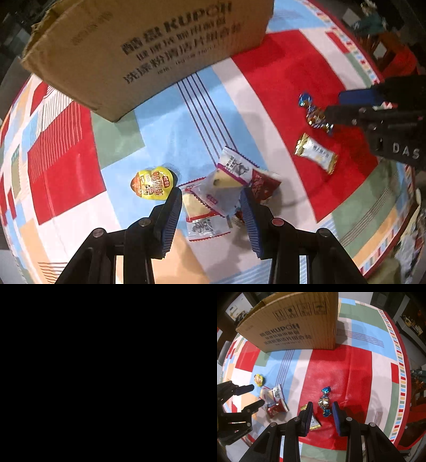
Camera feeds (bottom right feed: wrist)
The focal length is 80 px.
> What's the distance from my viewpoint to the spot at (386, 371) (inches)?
Roughly 6.6 inches
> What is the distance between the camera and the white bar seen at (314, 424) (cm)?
Roughly 15.3 centimeters
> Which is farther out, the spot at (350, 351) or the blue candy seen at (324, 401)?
The spot at (350, 351)
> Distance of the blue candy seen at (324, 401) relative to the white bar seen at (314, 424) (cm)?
Roughly 5.4 centimeters
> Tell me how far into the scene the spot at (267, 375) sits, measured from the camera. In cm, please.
Roughly 19.5 centimeters
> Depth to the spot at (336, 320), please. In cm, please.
Roughly 9.8 centimeters
